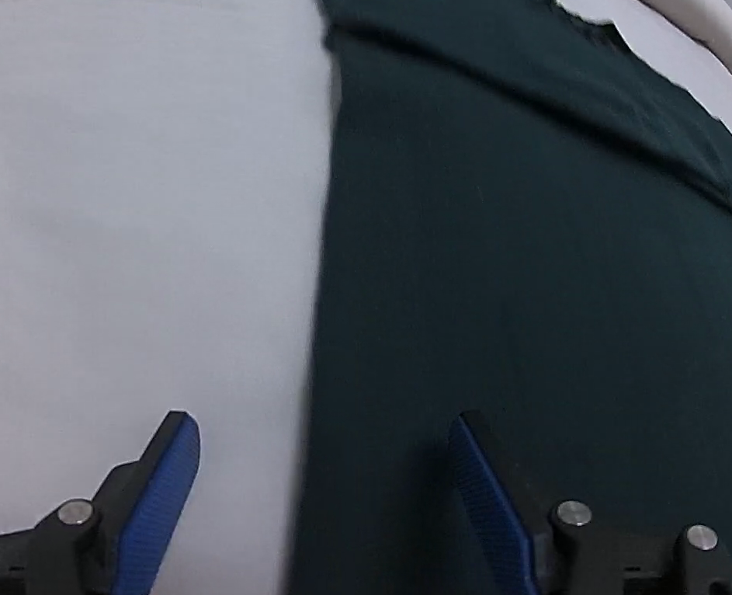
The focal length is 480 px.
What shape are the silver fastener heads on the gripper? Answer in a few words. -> Round
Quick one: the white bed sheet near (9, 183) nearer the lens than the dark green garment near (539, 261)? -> Yes.
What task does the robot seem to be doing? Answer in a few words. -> Handling or folding cloth
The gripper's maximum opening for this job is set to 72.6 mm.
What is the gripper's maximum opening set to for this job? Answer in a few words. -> 72.6 mm
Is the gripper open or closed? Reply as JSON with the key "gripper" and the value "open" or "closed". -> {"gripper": "open"}
